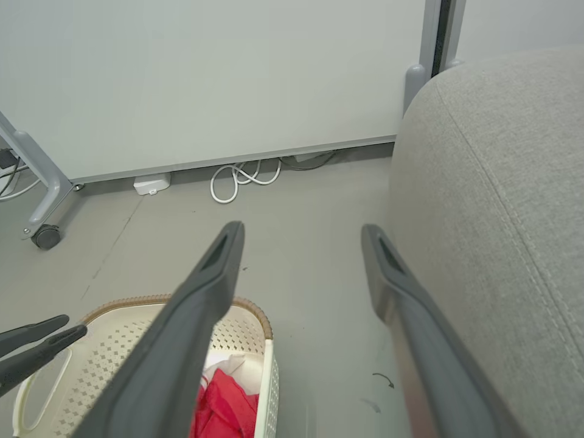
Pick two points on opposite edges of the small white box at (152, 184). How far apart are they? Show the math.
Real size ≈ 9.9 cm
Edge pixels: (134, 187), (169, 182)
Size in pixels = √((169 - 134)² + (187 - 182)²) = 35 px
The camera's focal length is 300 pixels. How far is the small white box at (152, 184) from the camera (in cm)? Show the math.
Distance = focal length · real size / size in pixels = 300 · 9.9 / 35 = 84.9 cm
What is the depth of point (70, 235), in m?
0.777
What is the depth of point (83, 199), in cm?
87.7
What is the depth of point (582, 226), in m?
0.169
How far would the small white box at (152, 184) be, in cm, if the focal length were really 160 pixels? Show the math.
Distance = focal length · real size / size in pixels = 160 · 9.9 / 35 = 45.3 cm
